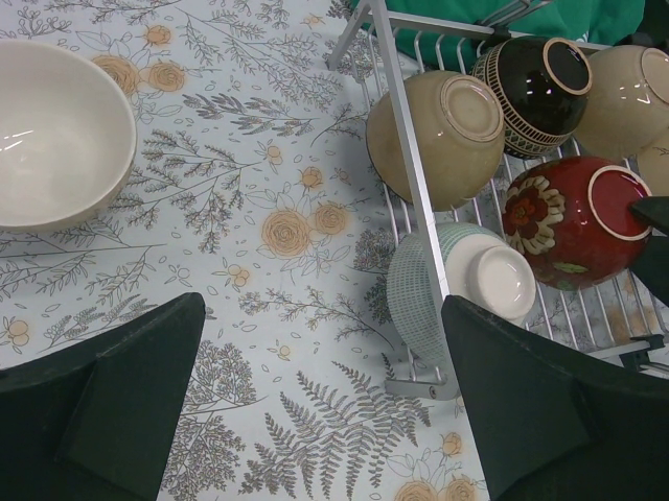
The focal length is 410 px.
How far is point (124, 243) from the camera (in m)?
0.291
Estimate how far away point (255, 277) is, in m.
0.315
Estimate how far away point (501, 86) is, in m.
0.337
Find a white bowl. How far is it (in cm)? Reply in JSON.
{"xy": [52, 125], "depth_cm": 27.8}
